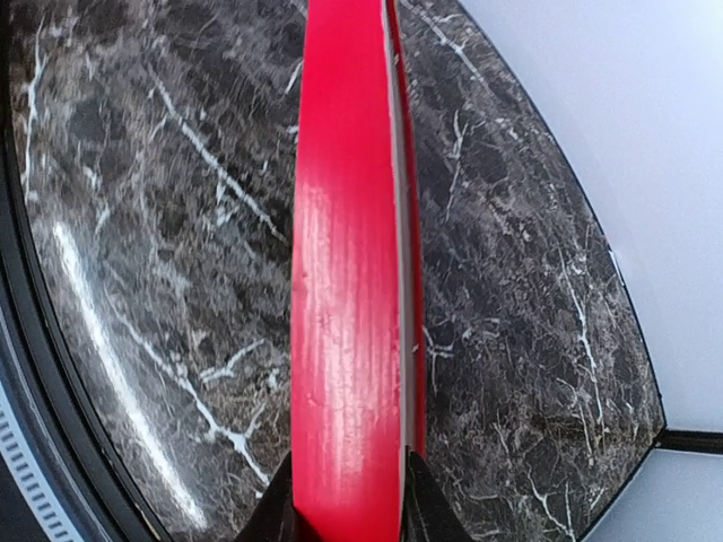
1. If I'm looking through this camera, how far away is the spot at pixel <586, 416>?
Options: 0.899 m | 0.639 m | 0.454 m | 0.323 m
0.454 m
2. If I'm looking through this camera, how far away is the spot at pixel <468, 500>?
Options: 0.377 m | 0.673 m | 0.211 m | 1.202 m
0.377 m
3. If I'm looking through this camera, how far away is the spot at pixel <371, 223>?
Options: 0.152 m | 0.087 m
0.087 m
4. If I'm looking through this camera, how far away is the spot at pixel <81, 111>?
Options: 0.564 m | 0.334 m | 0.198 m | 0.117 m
0.334 m
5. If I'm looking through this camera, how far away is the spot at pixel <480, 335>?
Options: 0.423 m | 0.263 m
0.423 m
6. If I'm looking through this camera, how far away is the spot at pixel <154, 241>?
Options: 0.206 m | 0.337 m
0.337 m
